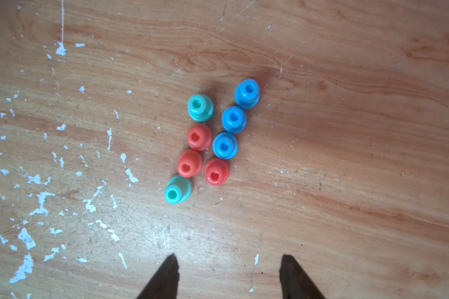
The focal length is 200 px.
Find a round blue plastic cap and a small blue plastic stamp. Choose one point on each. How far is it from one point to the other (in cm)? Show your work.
Round blue plastic cap: pixel (225, 145), depth ~ 18.7 cm
Small blue plastic stamp: pixel (247, 93), depth ~ 18.2 cm
Gap in the image plane ~ 4.8 cm
Depth gap = 18.7 - 18.2 = 0.5 cm
Distance = sqrt(gap in the image plane**2 + depth gap**2) = sqrt(4.8**2 + 0.5**2) = 4.8 cm
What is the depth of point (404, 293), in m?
0.23
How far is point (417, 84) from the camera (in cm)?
21.7
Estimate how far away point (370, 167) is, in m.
0.22
